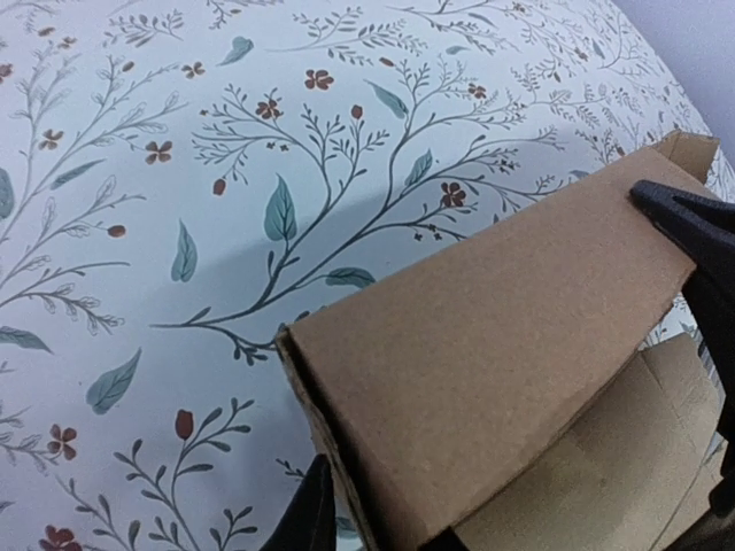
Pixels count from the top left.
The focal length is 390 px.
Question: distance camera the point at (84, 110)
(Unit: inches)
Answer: 6.0

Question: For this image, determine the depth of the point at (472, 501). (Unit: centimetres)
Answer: 5.3

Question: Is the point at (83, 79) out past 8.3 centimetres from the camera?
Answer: yes

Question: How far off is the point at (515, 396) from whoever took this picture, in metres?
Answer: 0.066

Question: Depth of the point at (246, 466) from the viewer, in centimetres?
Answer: 13.3

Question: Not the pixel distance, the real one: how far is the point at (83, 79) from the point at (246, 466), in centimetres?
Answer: 20.9

